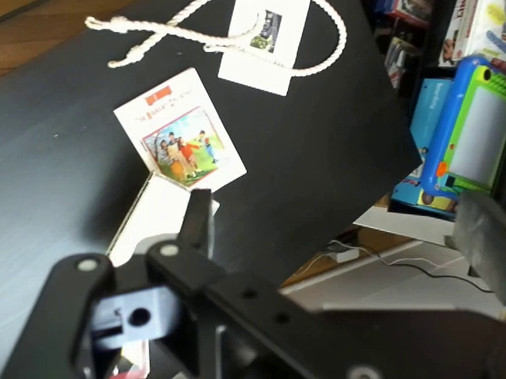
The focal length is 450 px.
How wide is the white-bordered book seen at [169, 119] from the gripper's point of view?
I'd say 5.4 in.
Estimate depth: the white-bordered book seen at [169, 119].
The camera is 27.1 in from the white-bordered book seen at [169, 119].
